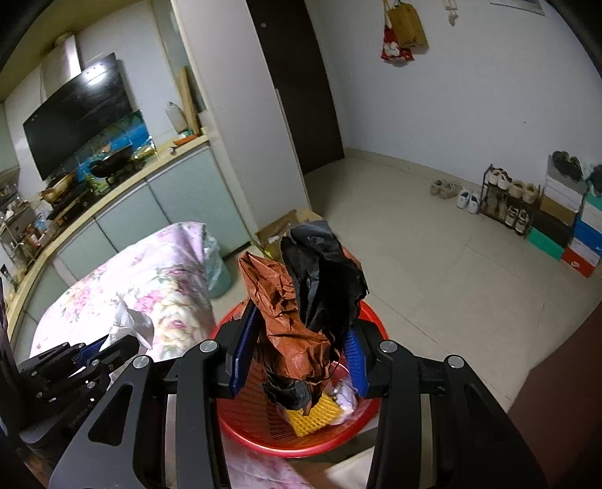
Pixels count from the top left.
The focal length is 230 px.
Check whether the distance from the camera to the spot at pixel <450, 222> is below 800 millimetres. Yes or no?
no
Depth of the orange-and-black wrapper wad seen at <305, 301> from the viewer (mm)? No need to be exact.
That's 87 millimetres.
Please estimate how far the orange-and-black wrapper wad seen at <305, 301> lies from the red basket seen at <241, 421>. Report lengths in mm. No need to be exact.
Roughly 207 millimetres.
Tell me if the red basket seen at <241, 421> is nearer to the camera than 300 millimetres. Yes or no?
yes
